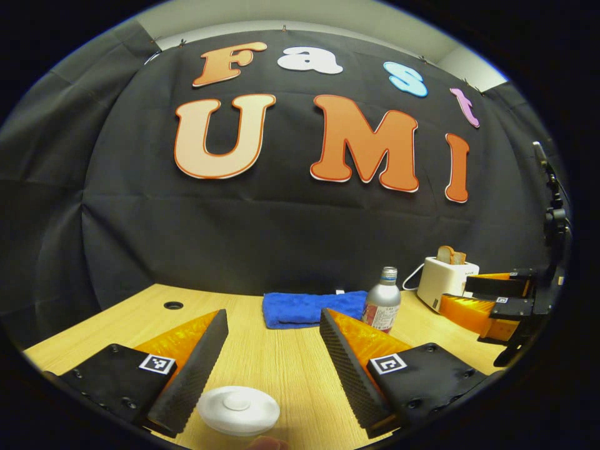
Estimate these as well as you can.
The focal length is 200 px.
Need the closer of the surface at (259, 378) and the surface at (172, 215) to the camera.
the surface at (259, 378)
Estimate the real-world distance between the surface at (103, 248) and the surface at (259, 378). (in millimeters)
approx. 664 mm
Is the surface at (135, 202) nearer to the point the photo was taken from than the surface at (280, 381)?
no
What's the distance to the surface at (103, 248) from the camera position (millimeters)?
approx. 424 mm
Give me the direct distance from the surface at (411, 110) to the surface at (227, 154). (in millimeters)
approx. 692 mm
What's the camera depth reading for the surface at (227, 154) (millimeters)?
approx. 525 mm
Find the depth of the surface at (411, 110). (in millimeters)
approx. 548 mm
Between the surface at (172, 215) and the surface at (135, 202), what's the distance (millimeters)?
approx. 149 mm
